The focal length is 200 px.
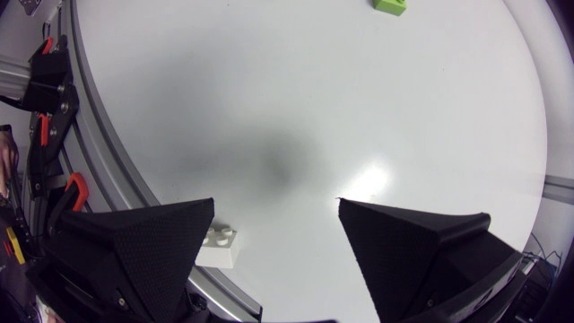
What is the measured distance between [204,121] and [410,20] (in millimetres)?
241

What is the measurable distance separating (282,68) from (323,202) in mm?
116

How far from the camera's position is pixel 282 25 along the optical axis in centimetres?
15.9

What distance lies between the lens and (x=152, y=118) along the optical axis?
16.2 centimetres

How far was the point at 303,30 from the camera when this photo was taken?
0.159 meters

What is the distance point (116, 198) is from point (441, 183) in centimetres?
31.0

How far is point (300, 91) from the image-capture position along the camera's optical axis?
0.529 feet

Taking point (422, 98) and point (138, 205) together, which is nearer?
point (138, 205)

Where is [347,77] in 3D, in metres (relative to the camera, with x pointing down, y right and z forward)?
(-0.063, 0.058, 0.160)

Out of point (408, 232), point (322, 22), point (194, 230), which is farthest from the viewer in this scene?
point (322, 22)

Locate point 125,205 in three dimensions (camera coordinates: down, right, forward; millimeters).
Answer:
(44, -125, 126)

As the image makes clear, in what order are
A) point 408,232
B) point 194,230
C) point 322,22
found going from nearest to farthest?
point 408,232 → point 194,230 → point 322,22

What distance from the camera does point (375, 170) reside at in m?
0.163

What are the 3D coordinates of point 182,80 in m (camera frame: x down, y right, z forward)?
(-0.063, -0.087, 0.161)

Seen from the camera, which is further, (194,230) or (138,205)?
(138,205)

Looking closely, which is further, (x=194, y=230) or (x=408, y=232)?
(x=194, y=230)

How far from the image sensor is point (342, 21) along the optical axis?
0.158 m

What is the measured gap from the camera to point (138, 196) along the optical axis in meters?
0.146

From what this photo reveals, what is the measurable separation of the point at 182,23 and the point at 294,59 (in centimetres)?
12.1

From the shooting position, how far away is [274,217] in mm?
165

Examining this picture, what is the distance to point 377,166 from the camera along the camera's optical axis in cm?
16.3

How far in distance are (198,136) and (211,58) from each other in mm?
70

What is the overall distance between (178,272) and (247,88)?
0.140 metres
